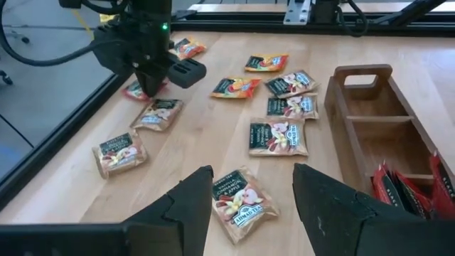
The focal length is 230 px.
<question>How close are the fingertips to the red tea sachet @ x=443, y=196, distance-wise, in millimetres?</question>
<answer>Roughly 166 mm</answer>
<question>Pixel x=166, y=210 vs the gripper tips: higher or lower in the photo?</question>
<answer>Lower</answer>
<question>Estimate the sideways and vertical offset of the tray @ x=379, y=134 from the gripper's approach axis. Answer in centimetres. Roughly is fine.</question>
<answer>17 cm right / 4 cm down</answer>
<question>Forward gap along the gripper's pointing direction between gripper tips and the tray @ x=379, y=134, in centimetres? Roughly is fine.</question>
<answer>Roughly 16 cm</answer>
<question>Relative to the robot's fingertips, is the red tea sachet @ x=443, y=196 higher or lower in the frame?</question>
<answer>Lower</answer>
